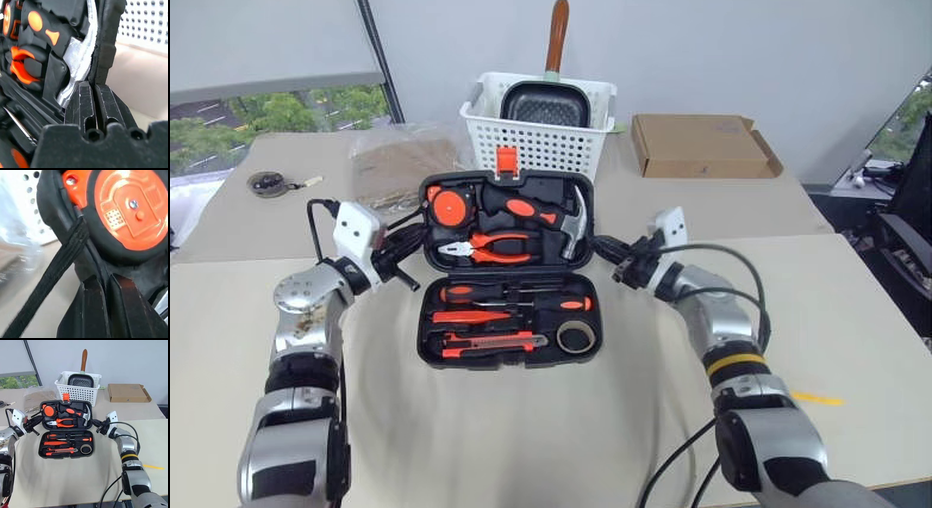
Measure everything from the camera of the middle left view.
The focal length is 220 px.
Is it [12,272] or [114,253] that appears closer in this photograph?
[114,253]

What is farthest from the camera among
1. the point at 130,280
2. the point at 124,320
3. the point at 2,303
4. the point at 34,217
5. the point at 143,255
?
the point at 34,217

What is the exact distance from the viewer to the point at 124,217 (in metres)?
0.106

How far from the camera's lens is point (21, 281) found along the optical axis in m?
0.263

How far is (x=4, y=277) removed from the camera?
0.250m

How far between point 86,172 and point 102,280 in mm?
49

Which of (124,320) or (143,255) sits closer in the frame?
(124,320)

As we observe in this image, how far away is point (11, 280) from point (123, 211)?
0.188 meters

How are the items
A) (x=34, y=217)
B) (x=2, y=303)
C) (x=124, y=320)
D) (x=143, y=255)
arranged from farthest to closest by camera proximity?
1. (x=34, y=217)
2. (x=2, y=303)
3. (x=143, y=255)
4. (x=124, y=320)

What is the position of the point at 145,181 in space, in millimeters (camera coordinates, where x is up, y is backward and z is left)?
(37, -115, -31)

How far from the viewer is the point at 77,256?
94mm

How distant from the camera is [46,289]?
9.3 cm

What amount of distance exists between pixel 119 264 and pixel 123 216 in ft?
0.078

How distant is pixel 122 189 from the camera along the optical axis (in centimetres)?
10.9

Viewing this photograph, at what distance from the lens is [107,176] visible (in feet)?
0.349

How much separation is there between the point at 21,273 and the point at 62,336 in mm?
216

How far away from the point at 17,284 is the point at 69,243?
0.611 ft

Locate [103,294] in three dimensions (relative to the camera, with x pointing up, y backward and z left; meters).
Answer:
(-0.014, -0.077, -0.007)

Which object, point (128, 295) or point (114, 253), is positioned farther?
point (114, 253)

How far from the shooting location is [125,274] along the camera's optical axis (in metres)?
0.110

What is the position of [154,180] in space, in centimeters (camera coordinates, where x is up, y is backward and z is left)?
(3.9, -11.8, -3.7)

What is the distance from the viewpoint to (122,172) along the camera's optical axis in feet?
0.362
